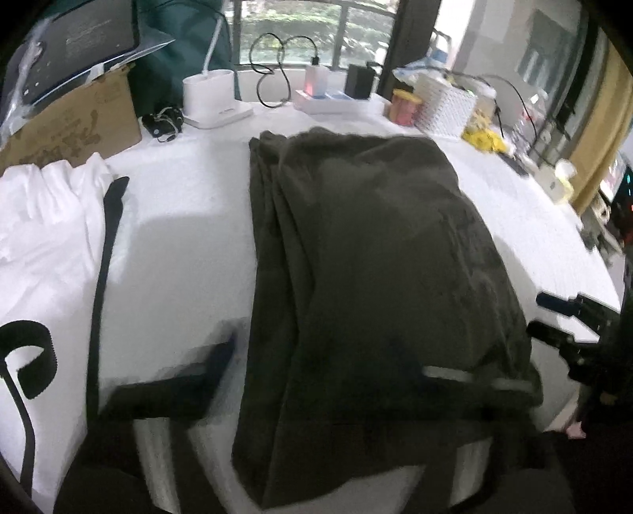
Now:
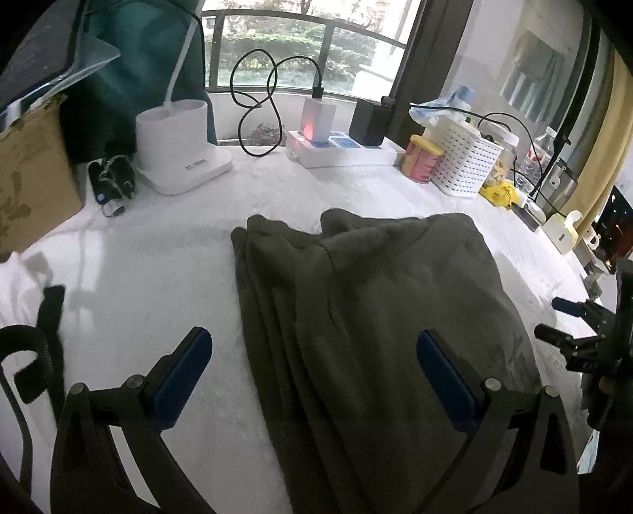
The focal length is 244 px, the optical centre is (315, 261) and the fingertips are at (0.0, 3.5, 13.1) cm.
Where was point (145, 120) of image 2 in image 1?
[189, 82]
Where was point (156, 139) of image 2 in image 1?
[197, 94]
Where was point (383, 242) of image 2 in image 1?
[346, 141]
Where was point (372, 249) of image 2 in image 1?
[336, 144]
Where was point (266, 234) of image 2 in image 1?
[270, 139]
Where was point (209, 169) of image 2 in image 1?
[235, 113]
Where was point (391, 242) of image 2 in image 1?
[354, 143]
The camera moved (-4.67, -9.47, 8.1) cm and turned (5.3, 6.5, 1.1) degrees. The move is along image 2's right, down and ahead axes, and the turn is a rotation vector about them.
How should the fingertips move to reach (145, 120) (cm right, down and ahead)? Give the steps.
In image 1: (189, 82)
Lens distortion: too large to triangulate
Depth ≈ 17.2 cm
Right of the camera ≈ -17.3 cm
Down from the camera ≈ -14.4 cm
From the fingertips = (right, down, depth) − fingertips = (-17.3, -14.4, 17.2) − (0.0, 3.5, 13.1) = (-17.3, -17.9, 4.1) cm
Would the fingertips close on that exact spot? no
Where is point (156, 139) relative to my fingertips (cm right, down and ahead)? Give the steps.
In image 1: (197, 94)
Lens distortion: too large to triangulate
Depth ≈ 18.5 cm
Right of the camera ≈ -16.0 cm
Down from the camera ≈ -12.4 cm
From the fingertips = (right, down, depth) − fingertips = (-16.0, -12.4, 18.5) − (0.0, 3.5, 13.1) = (-16.0, -15.9, 5.4) cm
Would the fingertips close on that exact spot? no
